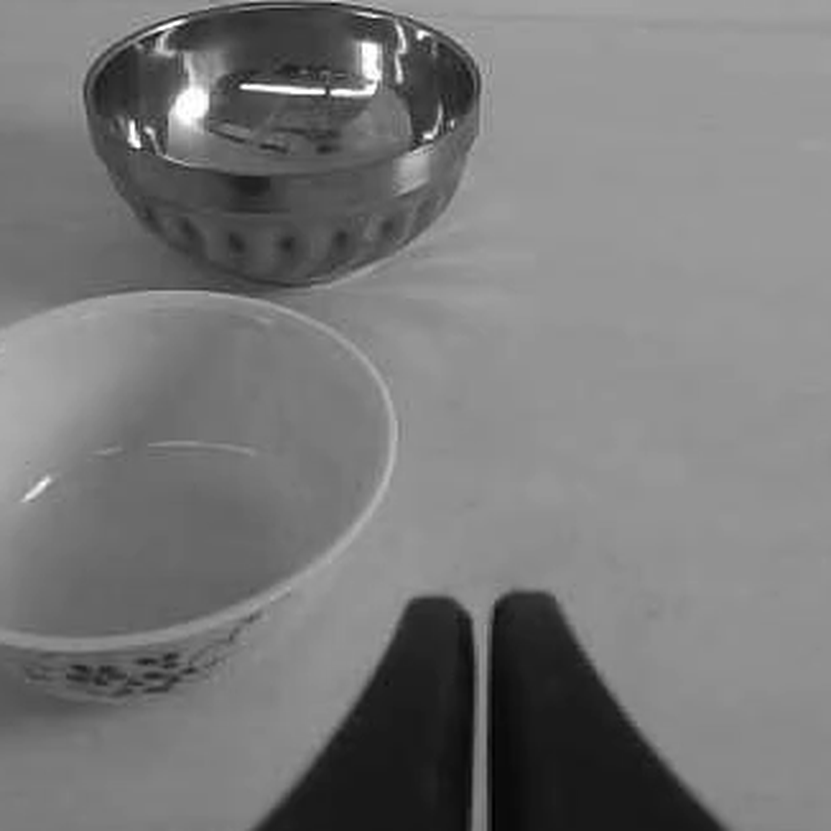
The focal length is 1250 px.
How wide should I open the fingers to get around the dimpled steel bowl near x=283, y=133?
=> 12.7cm
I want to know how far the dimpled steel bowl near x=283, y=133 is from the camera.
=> 47.9cm
